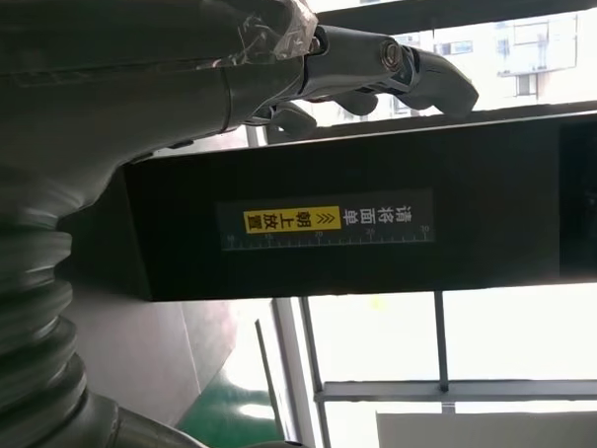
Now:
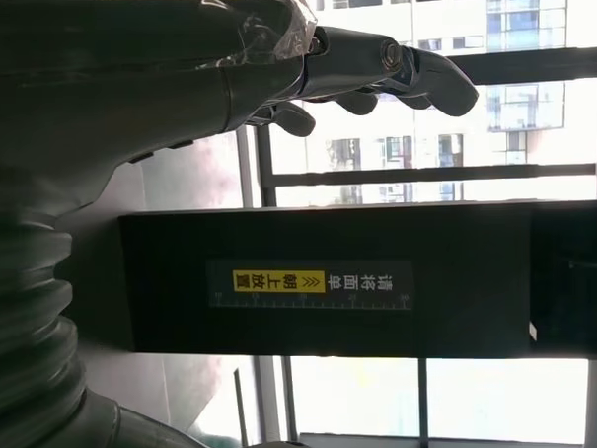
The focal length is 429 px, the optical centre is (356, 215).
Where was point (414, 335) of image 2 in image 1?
[437, 266]
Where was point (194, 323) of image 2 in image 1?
[209, 269]
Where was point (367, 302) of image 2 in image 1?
[386, 235]
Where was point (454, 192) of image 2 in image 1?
hidden
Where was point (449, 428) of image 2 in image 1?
[468, 370]
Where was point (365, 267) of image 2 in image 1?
[382, 200]
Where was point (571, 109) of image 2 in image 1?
[584, 45]
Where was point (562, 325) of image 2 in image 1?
[591, 248]
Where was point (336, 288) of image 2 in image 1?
[353, 223]
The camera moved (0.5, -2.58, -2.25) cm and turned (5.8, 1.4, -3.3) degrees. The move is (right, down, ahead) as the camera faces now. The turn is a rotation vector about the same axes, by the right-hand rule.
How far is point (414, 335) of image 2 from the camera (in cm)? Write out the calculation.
Same point in image 1: (437, 266)
Lens distortion: small
Corrected for the turn = (437, 266) rotated by (-5.8, -1.4, 3.3) degrees = (423, 315)
Shift in y = 315 − 335 = -20 px
Pixels from centre = 315 − 215 = 100 px
Depth = (focal length × move down − pixels from centre × move ahead) / shift = (429 × (-2.58) − 100 × (-2.25)) / (-20) = (-1106.82 − (-225)) / (-20) = -881.82 / (-20) = 44.1 cm
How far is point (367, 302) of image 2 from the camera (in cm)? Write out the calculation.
Same point in image 1: (386, 235)
Lens distortion: small
Corrected for the turn = (386, 235) rotated by (-5.8, -1.4, 3.3) degrees = (373, 280)
Shift in y = 280 − 302 = -22 px
Pixels from centre = 280 − 215 = 65 px
Depth = (focal length × move down − pixels from centre × move ahead) / shift = (429 × (-2.58) − 65 × (-2.25)) / (-22) = (-1106.82 − (-146.25)) / (-22) = -960.57 / (-22) = 43.7 cm
